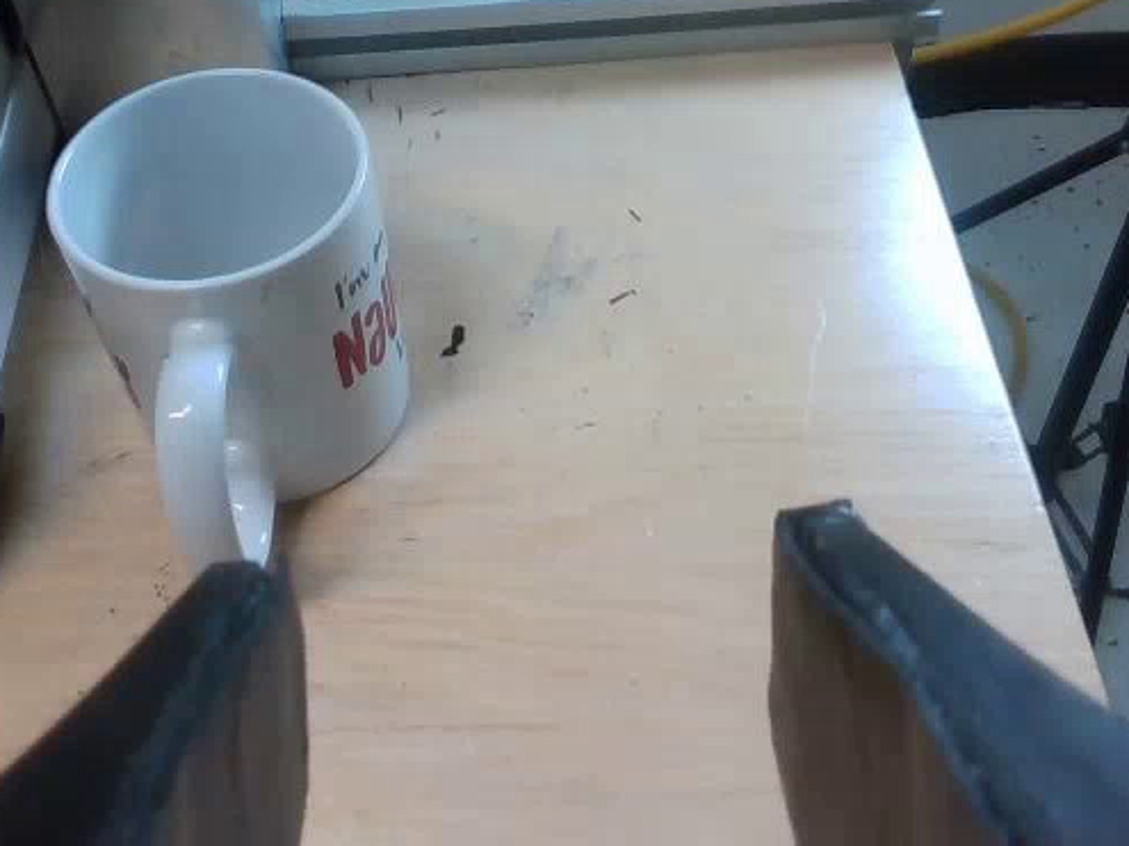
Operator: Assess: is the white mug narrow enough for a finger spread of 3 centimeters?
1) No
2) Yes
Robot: 1) No
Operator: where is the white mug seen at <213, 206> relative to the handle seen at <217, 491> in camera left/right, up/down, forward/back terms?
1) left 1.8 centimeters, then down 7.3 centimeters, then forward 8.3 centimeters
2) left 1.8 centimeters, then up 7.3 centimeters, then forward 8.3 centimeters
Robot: 2) left 1.8 centimeters, then up 7.3 centimeters, then forward 8.3 centimeters
